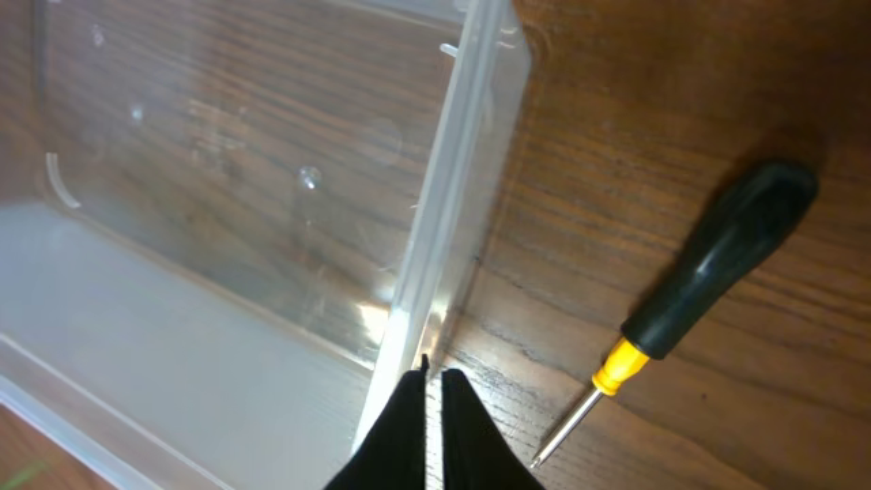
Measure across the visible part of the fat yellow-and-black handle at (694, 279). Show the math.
Physical size ≈ 15.1 cm
Edge pixels: (534, 457), (800, 164)
Size in the image = sqrt((800 - 534)^2 + (457 - 164)^2) = 396 px
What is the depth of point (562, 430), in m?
0.190
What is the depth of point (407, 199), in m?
0.196
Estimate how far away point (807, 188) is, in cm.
13.1
